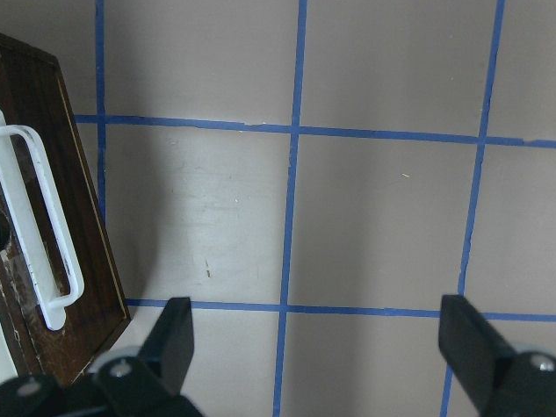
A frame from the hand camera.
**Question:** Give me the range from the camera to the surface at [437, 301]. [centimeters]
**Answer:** Roughly 55.2 centimeters.

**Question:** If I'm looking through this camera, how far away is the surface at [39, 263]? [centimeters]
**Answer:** That's 36.5 centimeters.

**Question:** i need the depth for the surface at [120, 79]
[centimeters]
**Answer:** I'd estimate 49.4 centimeters.

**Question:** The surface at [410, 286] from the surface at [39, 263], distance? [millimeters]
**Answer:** Straight line: 432 millimeters.

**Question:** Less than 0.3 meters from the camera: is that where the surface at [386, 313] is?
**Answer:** no

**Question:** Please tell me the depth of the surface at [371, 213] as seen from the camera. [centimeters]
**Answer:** Looks like 52.9 centimeters.

